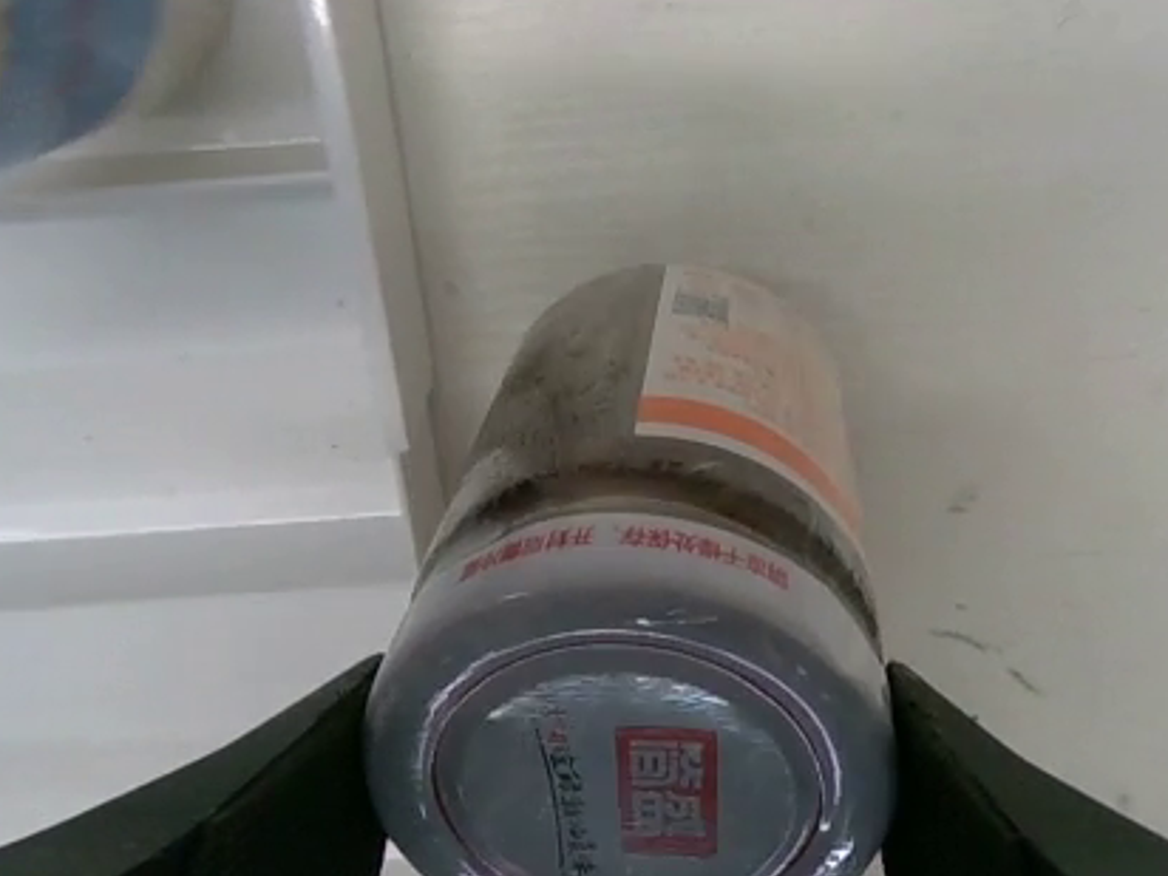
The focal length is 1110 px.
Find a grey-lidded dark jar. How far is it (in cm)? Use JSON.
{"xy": [630, 761], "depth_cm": 12.3}
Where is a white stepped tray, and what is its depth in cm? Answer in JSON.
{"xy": [120, 435], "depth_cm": 23.6}
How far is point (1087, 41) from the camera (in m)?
0.213
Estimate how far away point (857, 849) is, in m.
0.129
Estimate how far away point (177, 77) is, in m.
0.189
